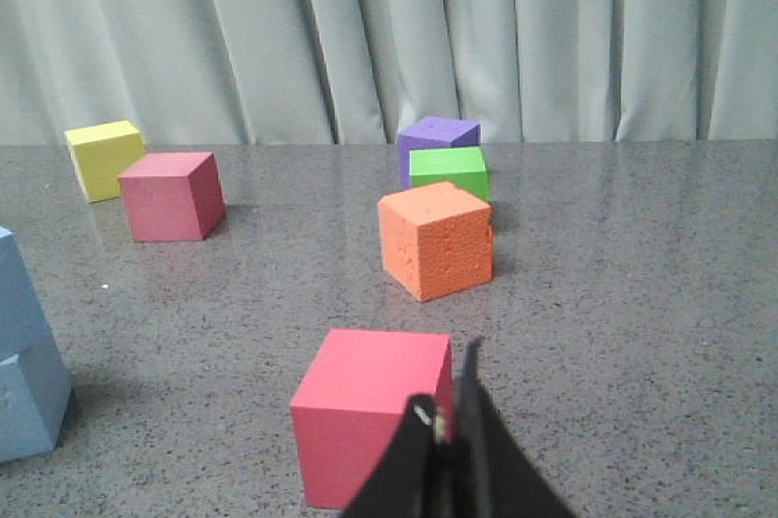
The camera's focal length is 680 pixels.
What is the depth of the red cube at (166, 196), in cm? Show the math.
True size: about 8.2 cm
Edges: (123, 198), (222, 194)
Apparent size = sqrt((222 - 123)^2 + (198 - 194)^2) = 99 px
Depth = focal length * true size / apparent size = 680 * 8.2 / 99 = 56.3 cm
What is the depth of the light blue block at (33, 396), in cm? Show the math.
True size: about 5.7 cm
Edges: (33, 345), (33, 454)
Apparent size = 454 - 345 = 109 px
Depth = focal length * true size / apparent size = 680 * 5.7 / 109 = 35.6 cm
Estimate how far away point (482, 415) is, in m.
0.101
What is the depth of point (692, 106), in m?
0.747
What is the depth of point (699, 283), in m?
0.486
